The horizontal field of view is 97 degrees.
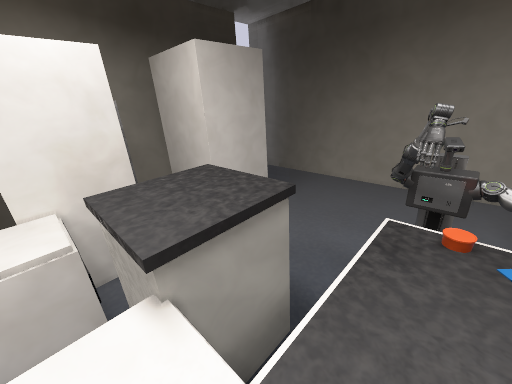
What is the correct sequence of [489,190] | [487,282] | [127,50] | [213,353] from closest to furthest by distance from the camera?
[213,353]
[487,282]
[489,190]
[127,50]

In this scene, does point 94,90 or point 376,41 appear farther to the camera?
point 376,41

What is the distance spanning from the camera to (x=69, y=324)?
1595mm

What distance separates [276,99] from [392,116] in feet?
8.764

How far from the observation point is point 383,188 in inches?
172.66

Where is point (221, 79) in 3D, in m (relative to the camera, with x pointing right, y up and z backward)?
(-0.408, 1.331, -2.698)

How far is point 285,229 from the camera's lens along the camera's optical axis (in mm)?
1438

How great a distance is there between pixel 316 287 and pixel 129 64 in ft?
13.739

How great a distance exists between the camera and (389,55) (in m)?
3.834

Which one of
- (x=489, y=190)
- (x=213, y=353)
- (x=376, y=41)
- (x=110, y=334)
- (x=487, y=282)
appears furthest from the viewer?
(x=376, y=41)

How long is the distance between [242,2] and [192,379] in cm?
550.2

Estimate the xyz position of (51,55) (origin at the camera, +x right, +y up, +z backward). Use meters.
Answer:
(-1.599, 1.067, -1.783)

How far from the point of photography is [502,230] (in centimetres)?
288.7

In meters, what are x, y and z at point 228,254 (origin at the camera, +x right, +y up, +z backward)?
(-0.134, -0.304, -1.110)

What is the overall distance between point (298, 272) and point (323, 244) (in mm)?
614

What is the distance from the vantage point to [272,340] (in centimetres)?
163.5

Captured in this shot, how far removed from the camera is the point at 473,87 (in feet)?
10.755

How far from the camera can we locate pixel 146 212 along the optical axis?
1.115 meters

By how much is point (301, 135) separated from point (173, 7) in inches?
136.61

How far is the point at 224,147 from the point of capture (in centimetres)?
294.6

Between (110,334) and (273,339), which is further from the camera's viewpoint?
(273,339)

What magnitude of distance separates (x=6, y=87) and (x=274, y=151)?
513.4cm

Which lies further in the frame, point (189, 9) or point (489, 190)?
point (189, 9)
